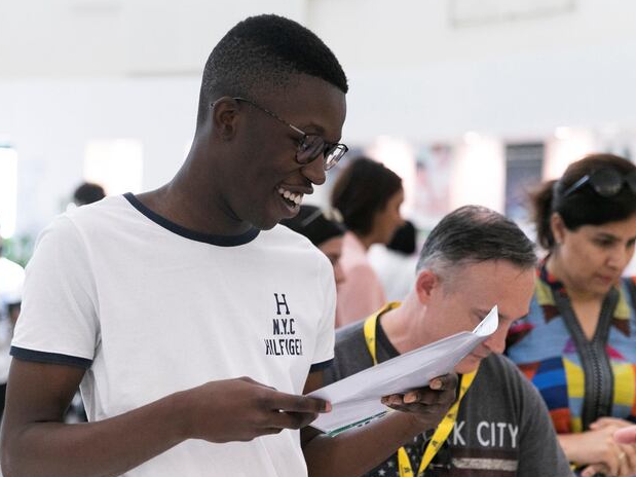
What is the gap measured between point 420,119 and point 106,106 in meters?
4.90

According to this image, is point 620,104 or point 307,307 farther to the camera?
point 620,104

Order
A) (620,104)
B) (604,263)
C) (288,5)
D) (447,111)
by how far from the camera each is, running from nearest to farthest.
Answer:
(604,263)
(620,104)
(447,111)
(288,5)

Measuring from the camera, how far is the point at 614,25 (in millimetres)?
10138

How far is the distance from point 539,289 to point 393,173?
204 centimetres

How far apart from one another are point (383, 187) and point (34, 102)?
1071 cm

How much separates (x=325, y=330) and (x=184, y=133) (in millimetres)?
12140

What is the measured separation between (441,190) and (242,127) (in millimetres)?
9780

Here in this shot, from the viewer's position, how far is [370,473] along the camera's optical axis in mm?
2303

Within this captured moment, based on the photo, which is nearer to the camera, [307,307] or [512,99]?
[307,307]

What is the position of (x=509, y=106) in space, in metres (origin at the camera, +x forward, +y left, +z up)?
(10.48, -1.93, 1.33)

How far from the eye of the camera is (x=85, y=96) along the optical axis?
1432 centimetres

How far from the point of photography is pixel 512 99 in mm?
10486

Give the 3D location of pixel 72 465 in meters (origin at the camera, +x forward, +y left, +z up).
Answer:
(1.49, 0.35, -0.33)

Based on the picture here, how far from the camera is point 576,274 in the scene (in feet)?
9.77

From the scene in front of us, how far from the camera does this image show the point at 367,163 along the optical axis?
5.00 metres

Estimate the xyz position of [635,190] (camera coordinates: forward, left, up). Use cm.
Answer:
(297, -91, 14)

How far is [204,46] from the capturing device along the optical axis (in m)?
14.3

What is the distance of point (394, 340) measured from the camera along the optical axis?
240 centimetres

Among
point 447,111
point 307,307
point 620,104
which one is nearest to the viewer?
point 307,307

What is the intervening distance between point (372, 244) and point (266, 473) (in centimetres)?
335

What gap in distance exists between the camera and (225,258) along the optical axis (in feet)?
5.65

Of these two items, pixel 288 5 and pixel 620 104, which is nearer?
pixel 620 104
